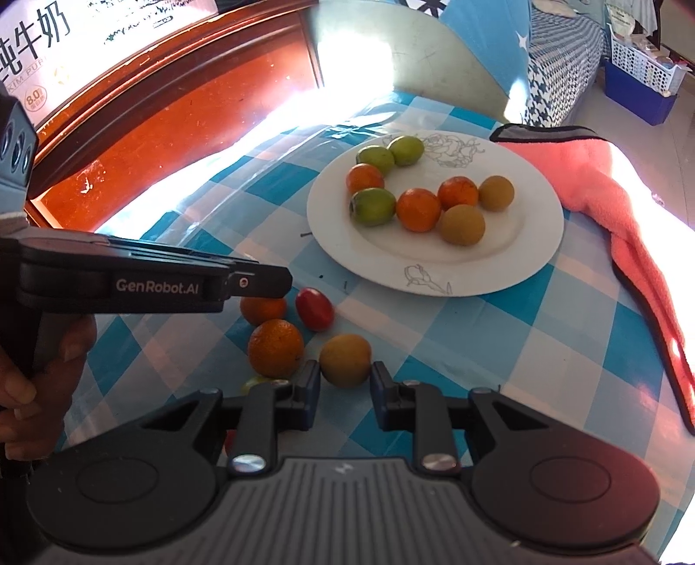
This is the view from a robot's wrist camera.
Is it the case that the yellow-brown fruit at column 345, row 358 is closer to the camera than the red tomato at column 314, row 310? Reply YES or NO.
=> YES
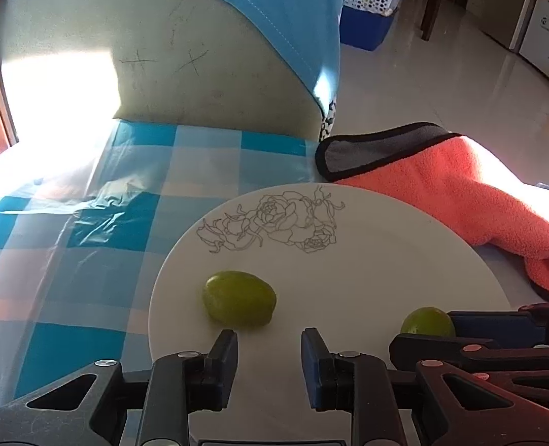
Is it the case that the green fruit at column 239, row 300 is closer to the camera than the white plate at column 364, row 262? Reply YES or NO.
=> YES
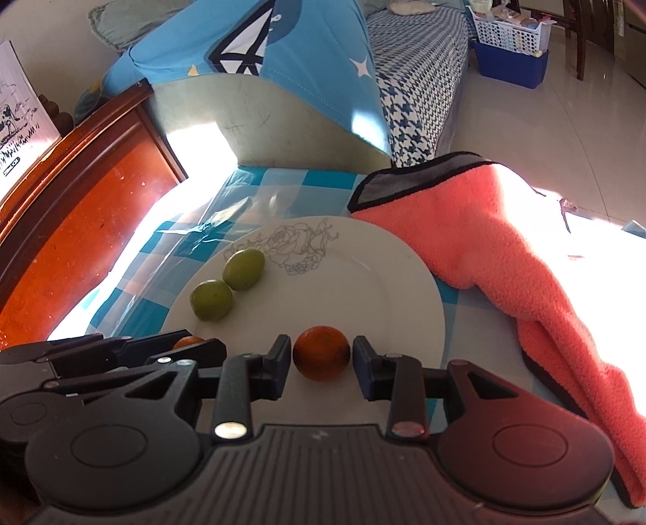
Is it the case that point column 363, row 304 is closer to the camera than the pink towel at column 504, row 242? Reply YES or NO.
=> NO
